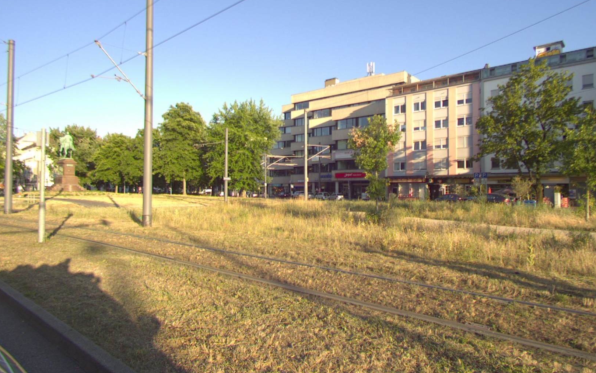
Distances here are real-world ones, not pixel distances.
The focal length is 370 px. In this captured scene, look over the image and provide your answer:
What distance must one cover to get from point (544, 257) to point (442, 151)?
48.3m

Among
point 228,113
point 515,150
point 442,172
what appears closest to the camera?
point 515,150

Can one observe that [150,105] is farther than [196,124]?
No

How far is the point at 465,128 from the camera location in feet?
168

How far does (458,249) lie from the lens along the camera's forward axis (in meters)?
9.42

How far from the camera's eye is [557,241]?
1022cm

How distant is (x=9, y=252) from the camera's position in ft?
28.2

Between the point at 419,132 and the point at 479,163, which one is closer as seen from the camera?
the point at 479,163

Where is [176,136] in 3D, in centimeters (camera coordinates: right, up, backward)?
(-2055, 825, -6213)

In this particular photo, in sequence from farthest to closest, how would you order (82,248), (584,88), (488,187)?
1. (488,187)
2. (584,88)
3. (82,248)

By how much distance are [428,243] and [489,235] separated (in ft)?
7.31

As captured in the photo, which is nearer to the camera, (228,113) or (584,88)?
(584,88)

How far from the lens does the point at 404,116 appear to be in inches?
2251

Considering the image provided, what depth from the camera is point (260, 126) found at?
60.8m

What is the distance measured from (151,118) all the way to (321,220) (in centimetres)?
889

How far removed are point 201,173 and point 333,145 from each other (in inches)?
1128

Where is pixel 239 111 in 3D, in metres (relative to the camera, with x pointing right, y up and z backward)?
(-9.46, 11.84, -59.32)

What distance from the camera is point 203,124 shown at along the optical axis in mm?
65855

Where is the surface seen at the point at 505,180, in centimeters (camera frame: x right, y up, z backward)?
(2690, 74, -4762)

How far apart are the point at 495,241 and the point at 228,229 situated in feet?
30.9

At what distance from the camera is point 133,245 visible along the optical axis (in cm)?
1053

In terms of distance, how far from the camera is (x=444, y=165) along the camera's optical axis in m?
53.1

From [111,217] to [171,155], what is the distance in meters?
43.7
